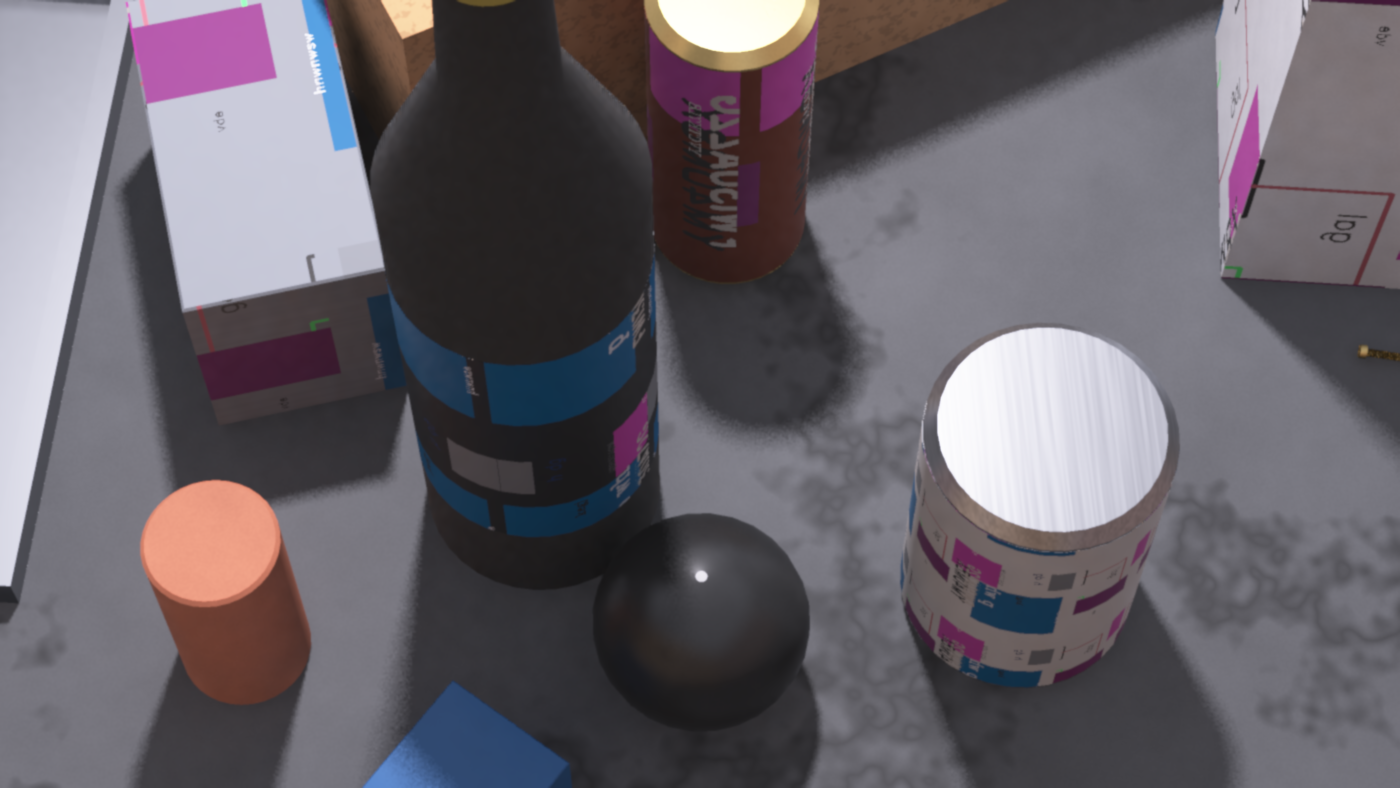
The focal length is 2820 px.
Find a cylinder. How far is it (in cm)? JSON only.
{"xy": [227, 591], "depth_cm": 81.8}
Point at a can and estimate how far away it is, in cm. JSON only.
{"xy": [1035, 502], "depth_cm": 79.6}
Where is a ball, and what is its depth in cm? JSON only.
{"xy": [701, 622], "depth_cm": 82.9}
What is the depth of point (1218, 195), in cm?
97.4
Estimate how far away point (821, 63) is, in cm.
98.8
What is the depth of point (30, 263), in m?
0.957
